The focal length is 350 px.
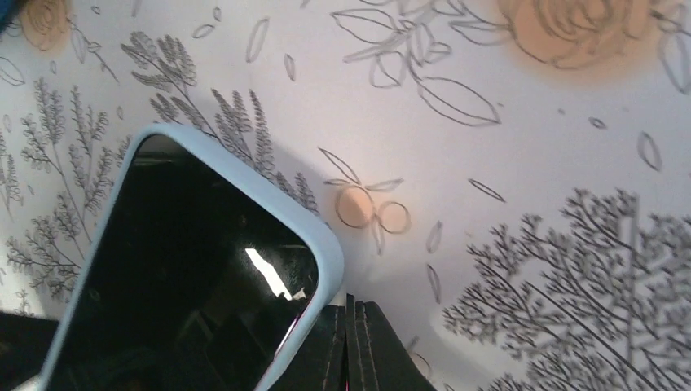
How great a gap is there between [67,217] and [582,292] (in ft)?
0.569

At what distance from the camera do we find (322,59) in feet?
0.306

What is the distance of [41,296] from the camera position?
14.7 centimetres

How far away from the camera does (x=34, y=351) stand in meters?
0.128

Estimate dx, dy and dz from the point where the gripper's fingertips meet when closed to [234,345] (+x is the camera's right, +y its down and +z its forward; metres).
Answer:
(-0.034, 0.008, 0.004)

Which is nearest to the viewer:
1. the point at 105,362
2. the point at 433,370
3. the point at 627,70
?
the point at 627,70

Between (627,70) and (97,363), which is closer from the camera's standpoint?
(627,70)

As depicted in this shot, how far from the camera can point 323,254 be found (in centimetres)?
8.9

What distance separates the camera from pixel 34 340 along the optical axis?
131 mm

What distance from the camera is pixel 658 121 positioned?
0.070 metres

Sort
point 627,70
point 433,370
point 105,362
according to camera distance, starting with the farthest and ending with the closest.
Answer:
1. point 105,362
2. point 433,370
3. point 627,70

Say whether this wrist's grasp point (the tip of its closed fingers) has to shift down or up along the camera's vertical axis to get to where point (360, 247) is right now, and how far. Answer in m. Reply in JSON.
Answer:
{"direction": "up", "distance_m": 0.021}

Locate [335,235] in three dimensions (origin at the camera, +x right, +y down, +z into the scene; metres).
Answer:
(-0.003, 0.010, 0.097)

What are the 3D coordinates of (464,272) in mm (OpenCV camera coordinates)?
(29, 18, 86)

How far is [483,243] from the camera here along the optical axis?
0.084 m

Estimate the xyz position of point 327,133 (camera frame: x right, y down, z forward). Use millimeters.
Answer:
(-5, -18, 95)

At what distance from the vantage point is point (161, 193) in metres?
0.103

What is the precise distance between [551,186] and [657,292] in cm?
3.0

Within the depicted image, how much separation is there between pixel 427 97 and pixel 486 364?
0.223 feet

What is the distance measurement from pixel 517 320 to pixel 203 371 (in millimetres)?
89

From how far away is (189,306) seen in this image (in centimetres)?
10.3

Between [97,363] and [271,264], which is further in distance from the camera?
[97,363]

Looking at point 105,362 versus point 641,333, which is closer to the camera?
point 641,333

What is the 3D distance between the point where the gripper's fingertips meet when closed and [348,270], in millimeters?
14

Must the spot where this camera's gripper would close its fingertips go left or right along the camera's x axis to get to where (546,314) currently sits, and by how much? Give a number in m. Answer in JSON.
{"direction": "right", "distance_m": 0.045}

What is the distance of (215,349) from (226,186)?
0.047 metres
